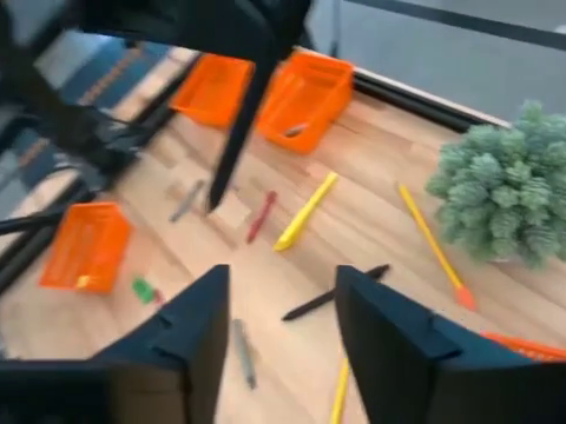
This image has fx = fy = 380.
Looking through the camera, the point at column 222, row 244 is about 22.5 inches away.
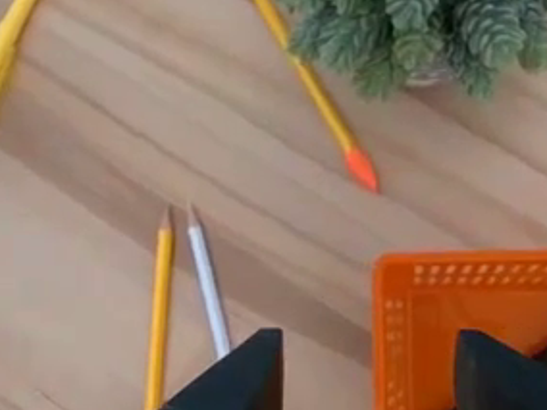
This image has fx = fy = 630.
Looking through the camera, the point at column 465, row 0 is about 8.9 inches away.
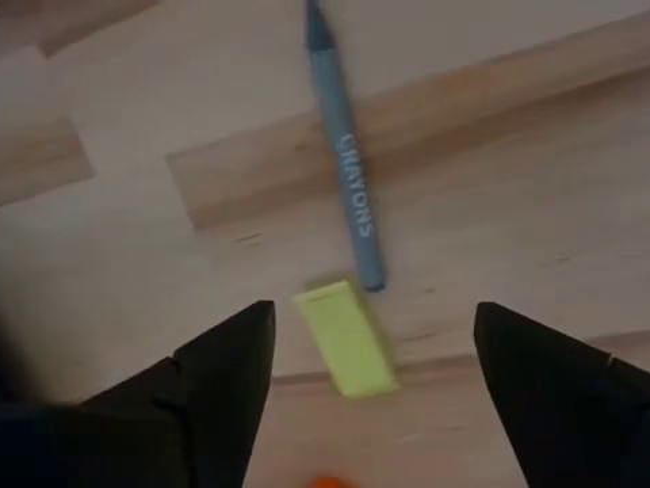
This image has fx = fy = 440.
Looking through the camera, the point at column 358, row 290 is about 6.1 inches away.
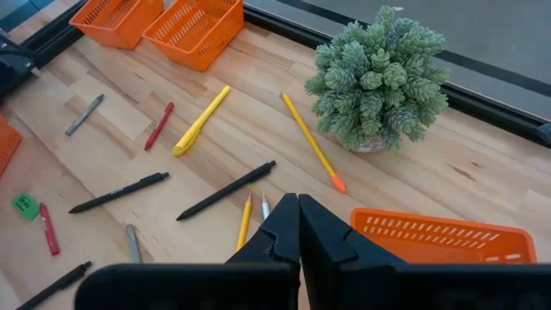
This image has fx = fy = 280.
Looking through the camera, the point at column 342, row 195 is about 13.4 inches away.
